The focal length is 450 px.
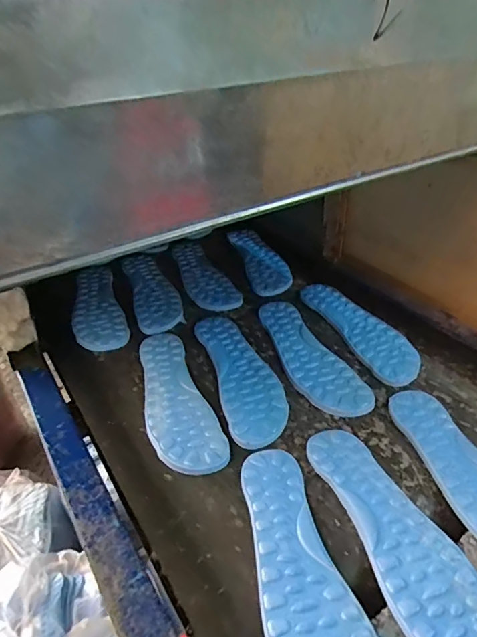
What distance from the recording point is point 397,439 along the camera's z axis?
1.713ft

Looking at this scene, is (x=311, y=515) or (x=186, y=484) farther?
(x=186, y=484)

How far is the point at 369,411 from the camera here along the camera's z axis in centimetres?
55.5

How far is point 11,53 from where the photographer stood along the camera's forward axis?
212 mm

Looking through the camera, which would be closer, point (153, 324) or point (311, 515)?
point (311, 515)

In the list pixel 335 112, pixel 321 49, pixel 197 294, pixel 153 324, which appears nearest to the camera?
pixel 321 49

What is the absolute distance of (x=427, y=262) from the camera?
0.744m

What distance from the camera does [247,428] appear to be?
0.533 meters

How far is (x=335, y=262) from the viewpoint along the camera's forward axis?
86.3 cm

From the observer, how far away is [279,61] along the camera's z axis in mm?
283

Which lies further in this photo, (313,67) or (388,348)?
(388,348)

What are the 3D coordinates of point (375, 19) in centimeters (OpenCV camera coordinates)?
(9.3, -20.3, 30.6)

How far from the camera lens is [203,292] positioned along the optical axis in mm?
786

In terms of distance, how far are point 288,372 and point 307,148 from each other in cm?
34.2

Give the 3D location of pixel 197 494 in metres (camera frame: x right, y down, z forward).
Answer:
(-0.044, 0.187, 0.479)

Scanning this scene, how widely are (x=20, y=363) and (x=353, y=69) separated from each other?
21.55 inches

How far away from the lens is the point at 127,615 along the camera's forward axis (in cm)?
37.8

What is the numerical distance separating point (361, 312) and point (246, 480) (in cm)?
34.8

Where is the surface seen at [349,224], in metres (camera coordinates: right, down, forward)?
(0.216, -0.182, 0.876)

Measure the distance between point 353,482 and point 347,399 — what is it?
0.398 feet

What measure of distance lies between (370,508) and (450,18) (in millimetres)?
432

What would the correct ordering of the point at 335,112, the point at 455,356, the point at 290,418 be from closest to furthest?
the point at 335,112 → the point at 290,418 → the point at 455,356

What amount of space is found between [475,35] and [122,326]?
1.856 feet
